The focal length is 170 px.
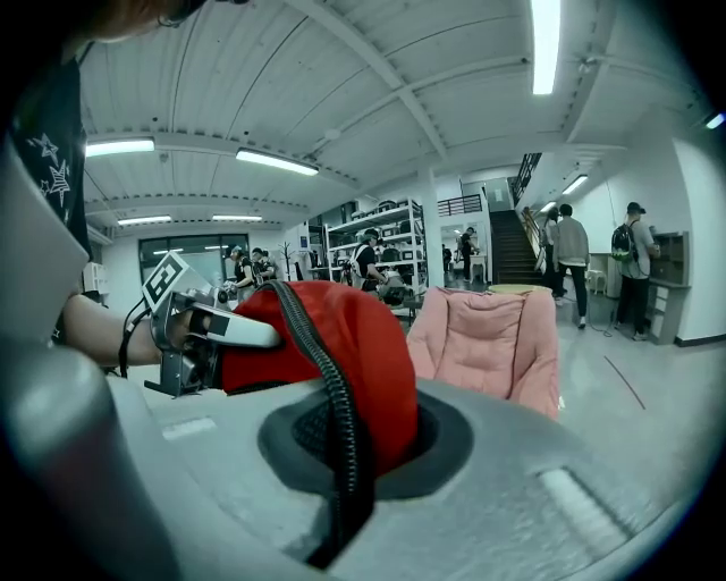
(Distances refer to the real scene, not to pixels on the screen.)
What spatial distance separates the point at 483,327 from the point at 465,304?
145 mm

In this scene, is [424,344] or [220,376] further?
[424,344]

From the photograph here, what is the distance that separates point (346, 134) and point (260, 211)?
3.26m

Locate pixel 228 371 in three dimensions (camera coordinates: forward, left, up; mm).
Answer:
(155, 157, -96)

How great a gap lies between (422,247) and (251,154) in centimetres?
286.4

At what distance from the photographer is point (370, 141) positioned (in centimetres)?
214.2

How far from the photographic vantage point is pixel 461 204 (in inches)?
256.66

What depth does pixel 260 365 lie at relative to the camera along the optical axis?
5.93 inches

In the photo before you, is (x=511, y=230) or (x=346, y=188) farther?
(x=511, y=230)

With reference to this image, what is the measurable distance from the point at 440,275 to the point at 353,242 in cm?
176.2

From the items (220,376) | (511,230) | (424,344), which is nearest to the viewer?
(220,376)

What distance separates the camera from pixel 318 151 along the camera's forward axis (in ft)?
7.40

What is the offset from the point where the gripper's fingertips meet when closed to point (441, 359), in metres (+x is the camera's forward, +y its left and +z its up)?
(0.684, -0.387, -0.308)

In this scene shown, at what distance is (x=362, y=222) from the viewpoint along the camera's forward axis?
3.08 meters

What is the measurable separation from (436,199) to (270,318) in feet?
10.52

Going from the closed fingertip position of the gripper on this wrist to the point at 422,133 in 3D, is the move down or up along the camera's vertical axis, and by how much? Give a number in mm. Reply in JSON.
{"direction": "up", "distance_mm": 2309}

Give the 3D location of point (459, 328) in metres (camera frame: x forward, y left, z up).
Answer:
(0.805, -0.478, -0.209)

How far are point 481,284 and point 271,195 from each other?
5.63 m

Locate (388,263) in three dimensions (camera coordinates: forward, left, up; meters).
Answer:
(2.843, -0.373, 0.396)

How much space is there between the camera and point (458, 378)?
699 millimetres

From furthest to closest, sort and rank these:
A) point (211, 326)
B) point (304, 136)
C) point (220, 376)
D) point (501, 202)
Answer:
point (501, 202) > point (304, 136) > point (220, 376) > point (211, 326)

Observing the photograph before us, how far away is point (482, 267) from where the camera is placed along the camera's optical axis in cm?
399.0

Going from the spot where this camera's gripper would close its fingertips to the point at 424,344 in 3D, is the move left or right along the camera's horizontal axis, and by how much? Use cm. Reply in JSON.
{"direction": "right", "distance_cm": 29.0}

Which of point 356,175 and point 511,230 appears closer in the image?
point 356,175

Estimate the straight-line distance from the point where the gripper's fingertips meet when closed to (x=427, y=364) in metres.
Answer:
0.74

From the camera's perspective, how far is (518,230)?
4.31 metres

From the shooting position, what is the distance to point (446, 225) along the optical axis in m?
6.89
